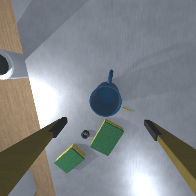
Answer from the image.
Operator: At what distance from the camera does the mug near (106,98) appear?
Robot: Depth: 13.5 in.
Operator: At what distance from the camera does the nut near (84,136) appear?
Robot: Depth: 15.1 in.
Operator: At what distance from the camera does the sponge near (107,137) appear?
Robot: Depth: 13.9 in.
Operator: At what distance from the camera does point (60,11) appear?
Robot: Depth: 12.0 in.
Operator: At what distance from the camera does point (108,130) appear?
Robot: Depth: 13.6 in.
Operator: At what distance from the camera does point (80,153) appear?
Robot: Depth: 15.4 in.
